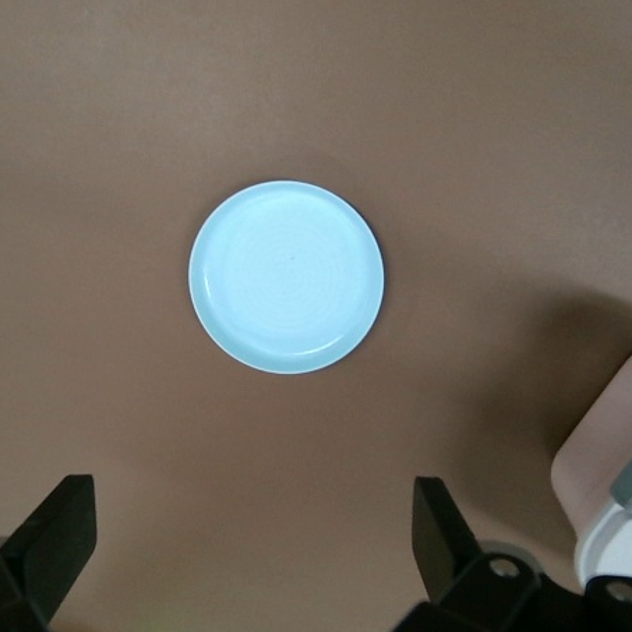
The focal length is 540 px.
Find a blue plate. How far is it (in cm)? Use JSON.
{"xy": [283, 274], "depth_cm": 52.8}
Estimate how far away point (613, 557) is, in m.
0.398
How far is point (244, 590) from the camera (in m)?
0.622
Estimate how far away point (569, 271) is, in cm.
50.3
